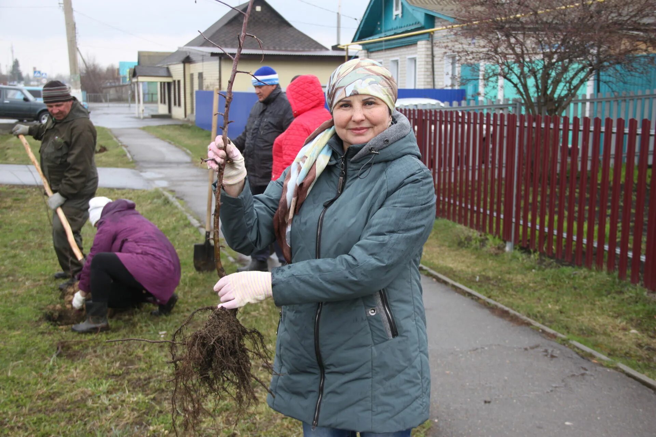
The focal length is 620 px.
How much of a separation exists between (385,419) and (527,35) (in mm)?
8176

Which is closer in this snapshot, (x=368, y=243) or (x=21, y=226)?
(x=368, y=243)

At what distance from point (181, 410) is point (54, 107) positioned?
10.6 ft

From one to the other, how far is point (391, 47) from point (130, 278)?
18.1 m

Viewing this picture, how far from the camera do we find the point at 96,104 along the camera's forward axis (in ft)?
212

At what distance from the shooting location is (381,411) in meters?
2.02

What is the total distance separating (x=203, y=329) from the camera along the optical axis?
7.32 ft

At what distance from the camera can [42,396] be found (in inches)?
145

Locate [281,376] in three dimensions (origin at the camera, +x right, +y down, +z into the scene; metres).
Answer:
(-0.17, 0.57, 2.21)

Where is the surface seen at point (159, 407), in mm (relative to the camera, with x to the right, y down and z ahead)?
(-968, 1086, 3564)

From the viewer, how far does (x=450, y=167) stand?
8242mm

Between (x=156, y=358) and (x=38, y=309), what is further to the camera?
(x=38, y=309)

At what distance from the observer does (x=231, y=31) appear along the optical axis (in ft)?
105

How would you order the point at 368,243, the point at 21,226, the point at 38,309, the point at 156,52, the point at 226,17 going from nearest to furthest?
the point at 368,243 < the point at 38,309 < the point at 21,226 < the point at 226,17 < the point at 156,52

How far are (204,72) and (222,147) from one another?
30.2 meters

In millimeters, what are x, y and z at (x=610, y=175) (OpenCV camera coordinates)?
(3837, -582, 8422)

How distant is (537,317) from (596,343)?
1.94 ft

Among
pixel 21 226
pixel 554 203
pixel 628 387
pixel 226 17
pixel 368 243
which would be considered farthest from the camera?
pixel 226 17

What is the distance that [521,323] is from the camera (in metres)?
4.99

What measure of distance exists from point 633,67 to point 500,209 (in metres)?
4.37

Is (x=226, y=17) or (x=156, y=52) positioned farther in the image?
(x=156, y=52)

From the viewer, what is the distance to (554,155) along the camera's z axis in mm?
6367

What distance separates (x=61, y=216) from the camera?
558 cm
